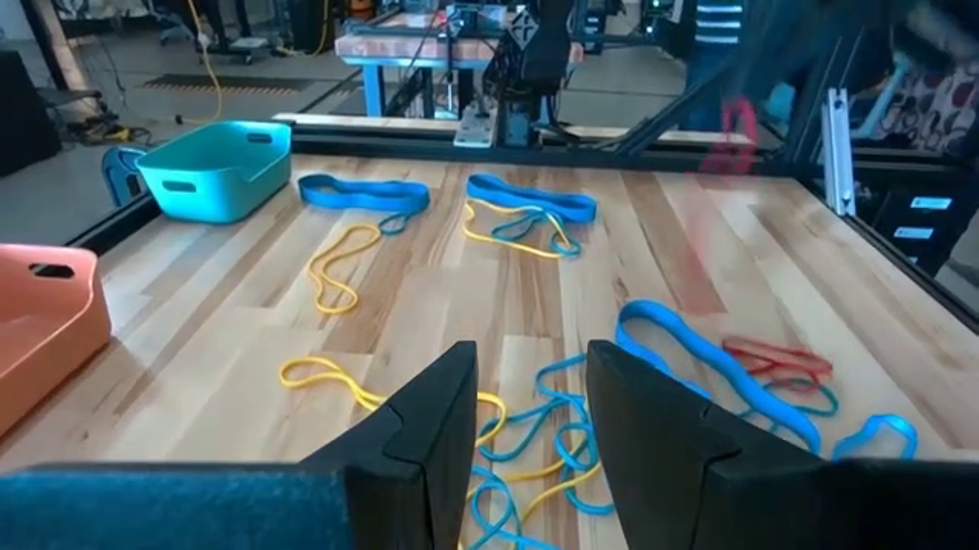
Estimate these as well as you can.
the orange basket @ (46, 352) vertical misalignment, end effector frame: down: 8.3cm
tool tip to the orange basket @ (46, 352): 32.6cm
